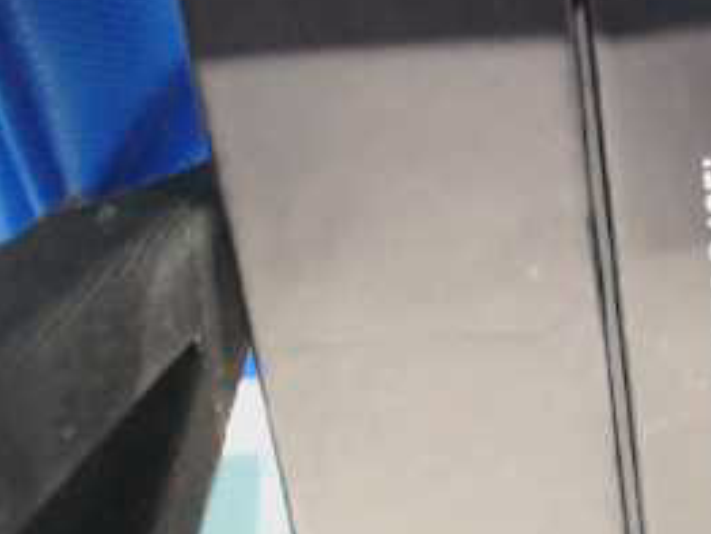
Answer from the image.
What's the extra depth of the spot at (90, 47) beyond the spot at (544, 77)?
8.0 cm.
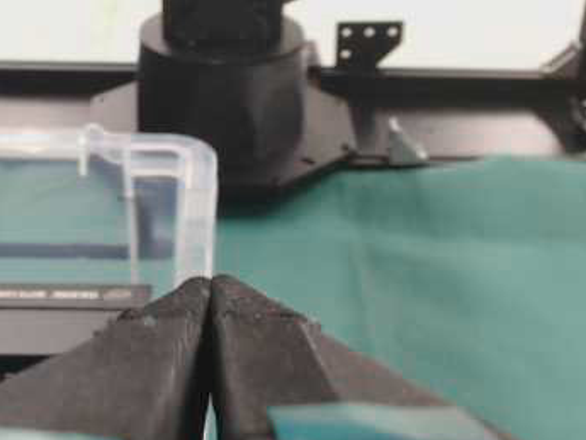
What's the extra depth of the spot at (233, 272) beyond the spot at (187, 228)?
27.3 cm.
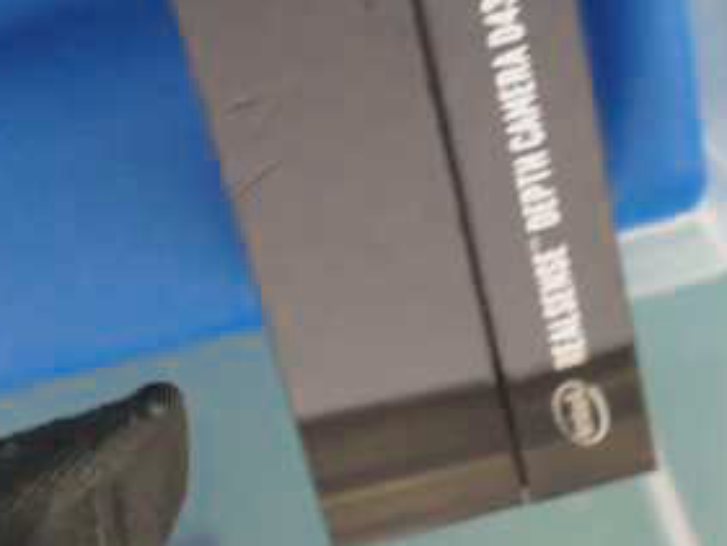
What's the extra depth of the spot at (404, 32) beyond the spot at (40, 430)?
7.0 cm.
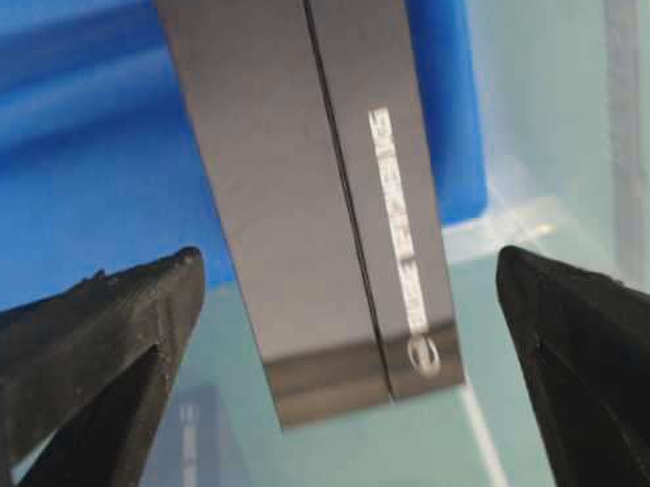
What's the extra depth of the spot at (226, 92) beyond the spot at (563, 444)?
5.2 cm.
